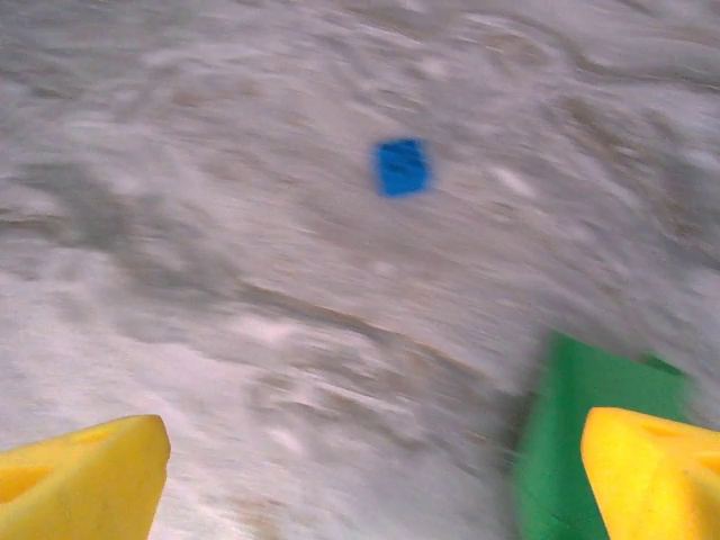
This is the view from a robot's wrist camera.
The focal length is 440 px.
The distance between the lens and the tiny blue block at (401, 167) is 287 mm.
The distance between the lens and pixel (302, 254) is 282 mm.
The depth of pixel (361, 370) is 260 mm.
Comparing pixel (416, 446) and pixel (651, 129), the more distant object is pixel (651, 129).
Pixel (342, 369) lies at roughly 260 mm from the camera.
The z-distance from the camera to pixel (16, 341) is 252 mm.
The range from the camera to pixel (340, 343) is 264 mm.
